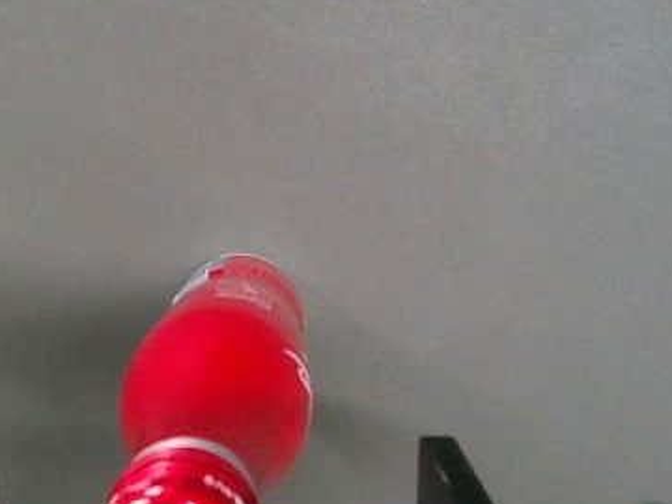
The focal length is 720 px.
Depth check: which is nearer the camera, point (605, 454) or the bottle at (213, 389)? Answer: the bottle at (213, 389)
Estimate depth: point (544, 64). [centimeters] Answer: 29.3 centimeters
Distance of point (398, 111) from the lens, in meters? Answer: 0.289 meters
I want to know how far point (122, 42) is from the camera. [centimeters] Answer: 27.4 centimeters
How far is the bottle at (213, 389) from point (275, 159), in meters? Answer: 0.153 meters
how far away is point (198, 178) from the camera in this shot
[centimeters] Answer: 28.4 centimeters
